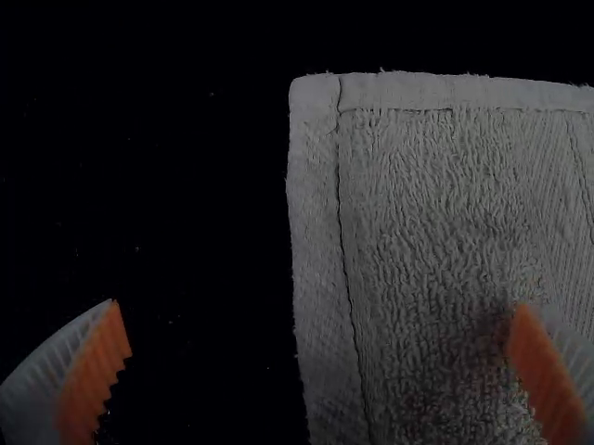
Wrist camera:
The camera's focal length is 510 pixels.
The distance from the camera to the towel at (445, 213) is 13.4 cm.
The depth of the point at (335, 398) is 12.2 cm.
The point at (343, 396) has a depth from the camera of 12.3 cm.
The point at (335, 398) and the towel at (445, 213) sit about 5.7 cm from each other.
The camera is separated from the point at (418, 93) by 14.2 cm.
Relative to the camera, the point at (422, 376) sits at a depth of 12.5 cm.
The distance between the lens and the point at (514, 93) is 14.3 cm.
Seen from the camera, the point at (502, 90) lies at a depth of 14.3 cm.
